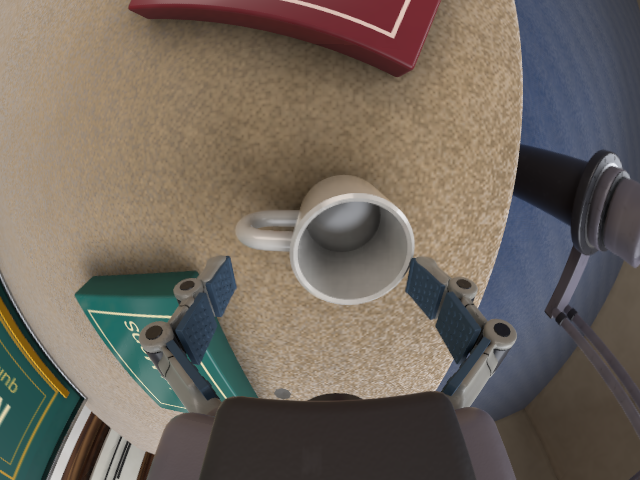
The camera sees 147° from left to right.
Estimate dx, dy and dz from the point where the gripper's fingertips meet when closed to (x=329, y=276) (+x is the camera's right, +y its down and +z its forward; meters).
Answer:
(0.003, 0.005, 0.017)

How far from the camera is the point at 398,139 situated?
157 millimetres

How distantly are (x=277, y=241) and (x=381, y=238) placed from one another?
7.6 centimetres

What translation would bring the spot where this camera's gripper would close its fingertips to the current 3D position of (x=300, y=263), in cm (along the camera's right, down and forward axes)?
(-1.4, -0.5, -0.5)

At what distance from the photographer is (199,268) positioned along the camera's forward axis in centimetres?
20.0

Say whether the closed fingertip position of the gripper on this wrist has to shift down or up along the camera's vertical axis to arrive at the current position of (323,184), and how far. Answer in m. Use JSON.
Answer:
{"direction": "up", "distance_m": 0.052}

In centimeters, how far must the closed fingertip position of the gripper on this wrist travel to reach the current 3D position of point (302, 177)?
7.0

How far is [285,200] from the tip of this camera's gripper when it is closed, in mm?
65

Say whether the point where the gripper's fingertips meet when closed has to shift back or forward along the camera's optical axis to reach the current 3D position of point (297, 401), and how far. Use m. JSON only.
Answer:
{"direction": "back", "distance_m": 0.112}

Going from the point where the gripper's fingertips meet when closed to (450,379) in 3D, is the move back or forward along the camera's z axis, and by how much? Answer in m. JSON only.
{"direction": "back", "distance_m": 0.077}

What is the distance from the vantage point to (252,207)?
17.7 cm

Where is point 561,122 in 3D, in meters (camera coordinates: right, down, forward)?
(1.482, -0.721, 0.889)

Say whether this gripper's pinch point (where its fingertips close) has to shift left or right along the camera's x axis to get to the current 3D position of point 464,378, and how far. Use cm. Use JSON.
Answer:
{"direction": "right", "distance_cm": 4.2}

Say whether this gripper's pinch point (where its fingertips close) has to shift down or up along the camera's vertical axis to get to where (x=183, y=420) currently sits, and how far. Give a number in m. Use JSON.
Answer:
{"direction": "down", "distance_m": 0.021}

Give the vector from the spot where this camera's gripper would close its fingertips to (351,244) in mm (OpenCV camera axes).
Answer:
(20, -14, 46)

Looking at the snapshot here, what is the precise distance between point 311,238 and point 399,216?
0.08 metres

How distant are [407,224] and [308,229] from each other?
79 millimetres

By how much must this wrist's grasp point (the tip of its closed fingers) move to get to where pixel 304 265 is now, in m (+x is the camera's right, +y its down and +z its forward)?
(-0.012, -0.003, 0.002)

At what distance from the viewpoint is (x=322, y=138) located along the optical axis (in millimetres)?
157

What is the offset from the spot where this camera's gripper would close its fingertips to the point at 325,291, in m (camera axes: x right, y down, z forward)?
(0.000, 0.012, 0.002)
